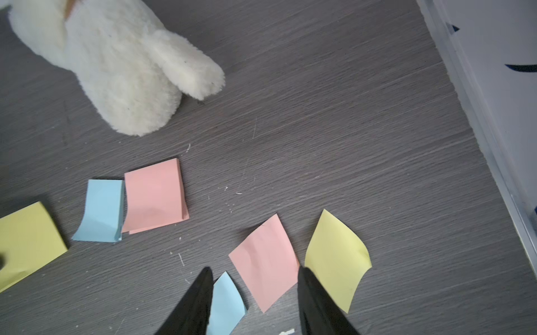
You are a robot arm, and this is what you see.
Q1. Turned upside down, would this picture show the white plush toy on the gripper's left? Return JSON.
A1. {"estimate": "no"}

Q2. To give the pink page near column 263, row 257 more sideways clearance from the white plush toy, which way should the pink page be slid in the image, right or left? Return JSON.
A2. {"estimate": "right"}

